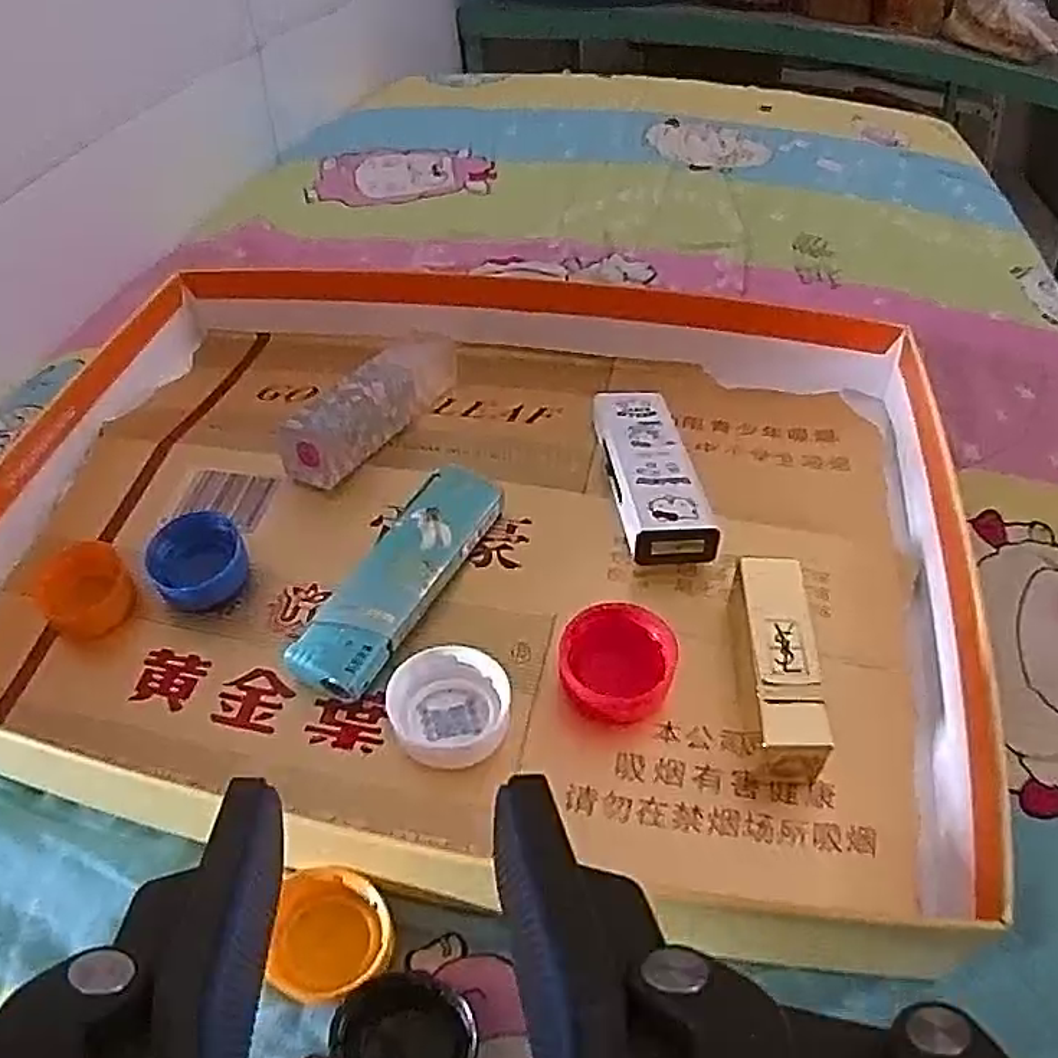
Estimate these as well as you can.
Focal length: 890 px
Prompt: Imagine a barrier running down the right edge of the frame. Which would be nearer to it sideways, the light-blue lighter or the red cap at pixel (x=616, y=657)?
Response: The red cap.

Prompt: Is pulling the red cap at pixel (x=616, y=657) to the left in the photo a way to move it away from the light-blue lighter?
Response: No.

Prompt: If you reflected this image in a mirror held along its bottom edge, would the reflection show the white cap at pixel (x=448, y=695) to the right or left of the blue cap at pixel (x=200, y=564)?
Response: Right.

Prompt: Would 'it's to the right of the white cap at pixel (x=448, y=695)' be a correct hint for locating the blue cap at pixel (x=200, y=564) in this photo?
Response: No.

